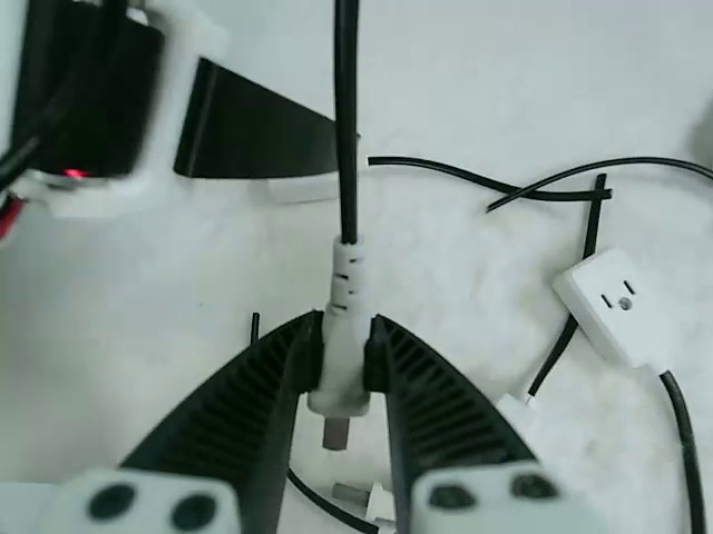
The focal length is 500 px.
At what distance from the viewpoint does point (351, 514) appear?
21.4 centimetres

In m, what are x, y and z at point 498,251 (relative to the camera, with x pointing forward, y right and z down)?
(0.258, 0.067, -0.008)

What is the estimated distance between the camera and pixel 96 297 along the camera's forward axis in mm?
277

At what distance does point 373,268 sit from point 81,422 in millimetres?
164

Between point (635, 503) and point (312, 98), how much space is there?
0.272m

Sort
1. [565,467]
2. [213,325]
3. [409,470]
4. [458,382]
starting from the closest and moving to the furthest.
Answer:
[409,470], [458,382], [565,467], [213,325]

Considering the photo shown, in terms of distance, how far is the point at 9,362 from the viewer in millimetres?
267

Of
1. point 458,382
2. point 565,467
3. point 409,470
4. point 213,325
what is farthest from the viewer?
point 213,325

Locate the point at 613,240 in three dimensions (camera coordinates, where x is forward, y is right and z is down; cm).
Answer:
(25.2, 12.2, -1.3)

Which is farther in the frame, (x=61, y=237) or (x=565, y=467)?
(x=61, y=237)

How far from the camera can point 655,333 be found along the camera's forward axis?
22.3 centimetres

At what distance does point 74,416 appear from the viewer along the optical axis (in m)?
0.251

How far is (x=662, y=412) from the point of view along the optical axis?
0.712 ft

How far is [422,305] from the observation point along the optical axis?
25.1 centimetres

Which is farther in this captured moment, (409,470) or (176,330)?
(176,330)

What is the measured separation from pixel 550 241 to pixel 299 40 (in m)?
0.214

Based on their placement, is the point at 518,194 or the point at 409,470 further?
the point at 518,194

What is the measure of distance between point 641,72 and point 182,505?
0.322 meters

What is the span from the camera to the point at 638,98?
0.285 meters

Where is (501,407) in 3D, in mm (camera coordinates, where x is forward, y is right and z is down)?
(225, 59, 63)

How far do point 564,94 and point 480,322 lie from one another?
149 mm

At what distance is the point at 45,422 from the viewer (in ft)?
0.825

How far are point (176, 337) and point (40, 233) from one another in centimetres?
11.8
